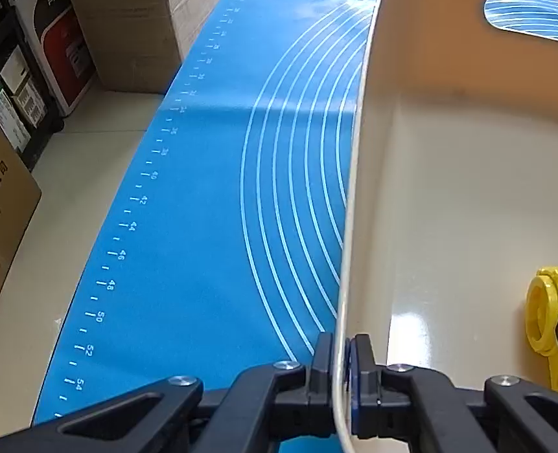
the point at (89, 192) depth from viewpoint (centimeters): 91.9
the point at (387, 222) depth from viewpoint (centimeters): 25.8
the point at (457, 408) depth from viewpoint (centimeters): 7.8
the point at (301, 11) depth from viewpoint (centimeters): 40.0
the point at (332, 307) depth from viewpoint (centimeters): 24.0
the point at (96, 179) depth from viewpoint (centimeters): 93.5
